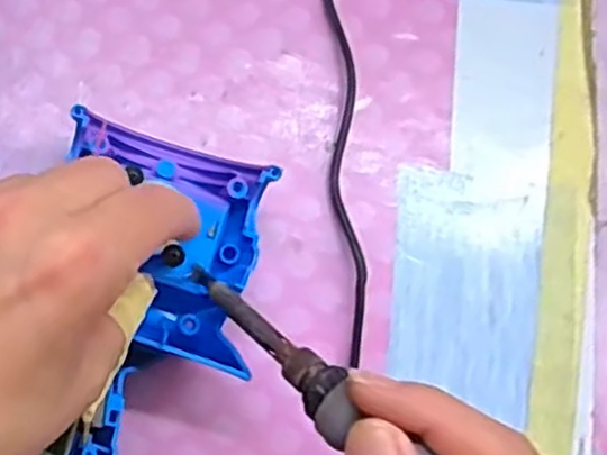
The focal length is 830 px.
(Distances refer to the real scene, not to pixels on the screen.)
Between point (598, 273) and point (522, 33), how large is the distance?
0.107m

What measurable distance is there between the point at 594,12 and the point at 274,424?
0.228m

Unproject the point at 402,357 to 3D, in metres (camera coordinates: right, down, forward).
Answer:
(0.035, 0.051, 0.348)

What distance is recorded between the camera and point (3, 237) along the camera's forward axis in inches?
8.04

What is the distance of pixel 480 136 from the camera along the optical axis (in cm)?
38.1

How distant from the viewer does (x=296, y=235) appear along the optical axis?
353 mm

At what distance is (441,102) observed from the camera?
382 mm

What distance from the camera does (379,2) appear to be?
388 millimetres

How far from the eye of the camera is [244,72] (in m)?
0.366

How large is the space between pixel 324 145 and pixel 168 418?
0.430ft

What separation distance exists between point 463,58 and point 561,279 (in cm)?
10.1

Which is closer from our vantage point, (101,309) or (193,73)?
(101,309)

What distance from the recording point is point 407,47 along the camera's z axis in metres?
0.384

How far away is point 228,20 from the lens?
1.215 ft

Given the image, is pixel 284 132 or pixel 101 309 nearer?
pixel 101 309

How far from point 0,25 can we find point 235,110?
0.111 meters

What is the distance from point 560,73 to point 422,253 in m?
0.102

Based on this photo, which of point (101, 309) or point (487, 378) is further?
point (487, 378)

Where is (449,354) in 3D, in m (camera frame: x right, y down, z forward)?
(0.052, 0.049, 0.352)

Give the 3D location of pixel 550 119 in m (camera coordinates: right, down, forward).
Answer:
(0.098, -0.046, 0.387)

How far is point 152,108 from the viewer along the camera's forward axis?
353mm
